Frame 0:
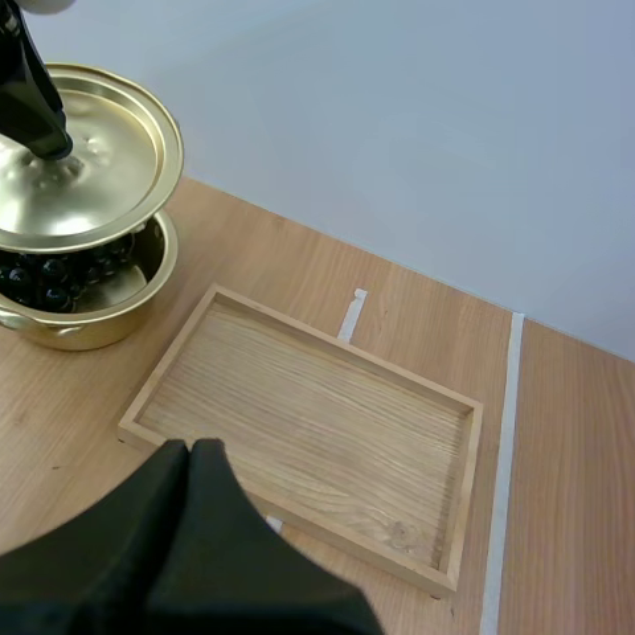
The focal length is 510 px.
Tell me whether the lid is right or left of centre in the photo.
left
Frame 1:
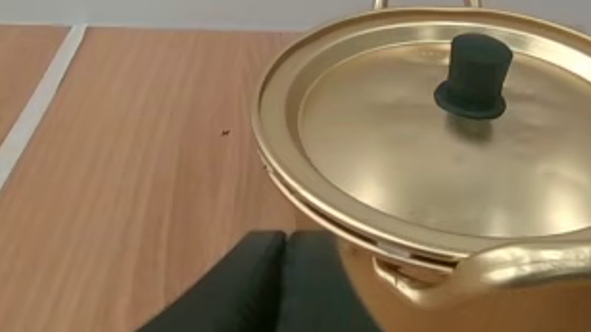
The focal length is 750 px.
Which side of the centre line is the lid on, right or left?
right
